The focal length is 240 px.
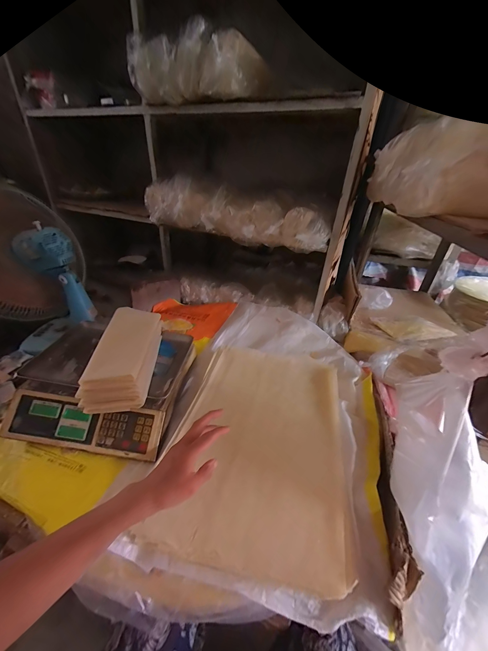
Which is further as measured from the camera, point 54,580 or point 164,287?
point 164,287

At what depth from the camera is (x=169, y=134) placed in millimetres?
1049

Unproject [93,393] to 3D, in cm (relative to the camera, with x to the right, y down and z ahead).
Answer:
(-28.4, 12.9, 46.1)

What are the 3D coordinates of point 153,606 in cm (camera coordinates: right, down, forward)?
(-13.1, 40.6, 35.4)

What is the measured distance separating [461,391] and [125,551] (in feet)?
1.79

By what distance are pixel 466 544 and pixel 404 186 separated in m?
0.55

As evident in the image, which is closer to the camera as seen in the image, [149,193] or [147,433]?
[147,433]

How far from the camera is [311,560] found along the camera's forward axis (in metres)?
0.36

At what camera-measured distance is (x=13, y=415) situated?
513 mm

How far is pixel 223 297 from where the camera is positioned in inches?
43.44

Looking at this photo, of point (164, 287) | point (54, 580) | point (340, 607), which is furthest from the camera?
point (164, 287)

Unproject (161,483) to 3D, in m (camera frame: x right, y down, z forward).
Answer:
(-0.109, 0.209, 0.324)

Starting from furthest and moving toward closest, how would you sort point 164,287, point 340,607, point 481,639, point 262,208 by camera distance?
point 164,287 → point 262,208 → point 481,639 → point 340,607

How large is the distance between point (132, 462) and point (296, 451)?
0.33m

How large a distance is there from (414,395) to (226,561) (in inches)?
14.33

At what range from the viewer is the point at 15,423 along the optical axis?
0.50 metres

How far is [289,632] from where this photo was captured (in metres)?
0.39

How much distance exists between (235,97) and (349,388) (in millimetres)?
891

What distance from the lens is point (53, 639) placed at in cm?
61.8

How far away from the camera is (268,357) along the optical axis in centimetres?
74.4

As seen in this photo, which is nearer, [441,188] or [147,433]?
[441,188]

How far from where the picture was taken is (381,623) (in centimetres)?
35.6

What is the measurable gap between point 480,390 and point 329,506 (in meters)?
0.29
